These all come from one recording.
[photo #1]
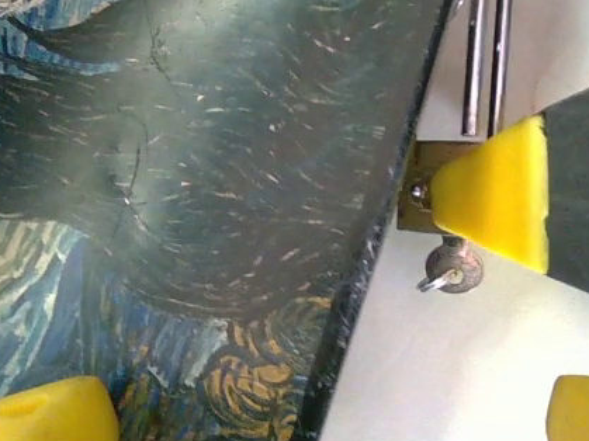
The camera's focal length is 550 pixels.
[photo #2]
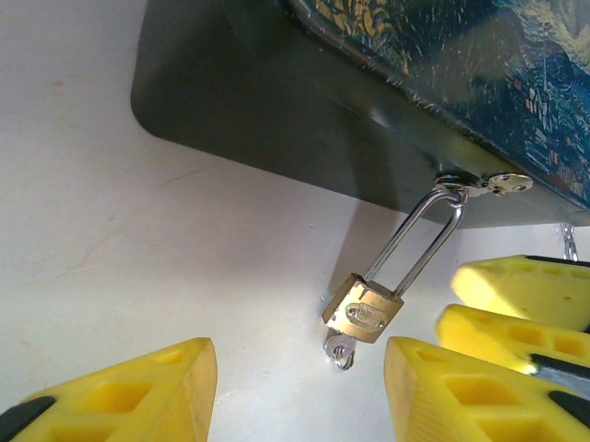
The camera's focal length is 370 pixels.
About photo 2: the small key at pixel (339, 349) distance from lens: 7 inches
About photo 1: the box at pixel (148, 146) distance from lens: 4 inches
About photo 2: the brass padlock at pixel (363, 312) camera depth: 7 inches
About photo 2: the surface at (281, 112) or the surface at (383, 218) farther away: The surface at (383, 218)
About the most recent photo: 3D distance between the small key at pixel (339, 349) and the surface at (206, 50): 6 inches
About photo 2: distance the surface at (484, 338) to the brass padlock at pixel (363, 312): 2 inches
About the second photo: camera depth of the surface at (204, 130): 5 inches
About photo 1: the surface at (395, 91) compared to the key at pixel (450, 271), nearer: The surface at (395, 91)
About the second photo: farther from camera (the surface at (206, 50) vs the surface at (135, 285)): The surface at (135, 285)
